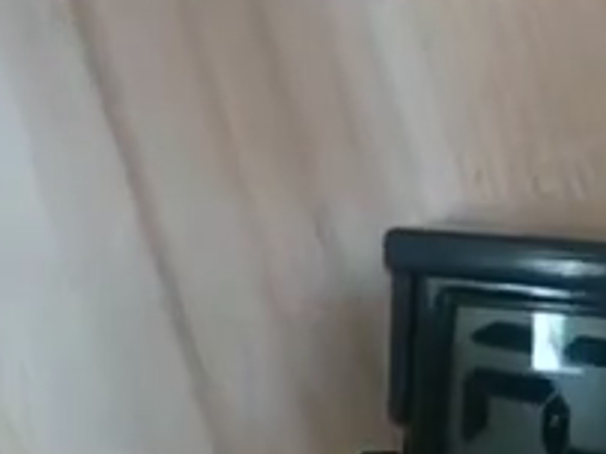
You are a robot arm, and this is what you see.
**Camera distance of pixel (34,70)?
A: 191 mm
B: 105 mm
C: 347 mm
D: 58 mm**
B: 105 mm

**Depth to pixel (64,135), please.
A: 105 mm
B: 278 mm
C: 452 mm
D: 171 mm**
A: 105 mm

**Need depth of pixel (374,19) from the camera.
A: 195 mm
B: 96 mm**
B: 96 mm

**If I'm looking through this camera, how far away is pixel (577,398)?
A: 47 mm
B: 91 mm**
B: 91 mm

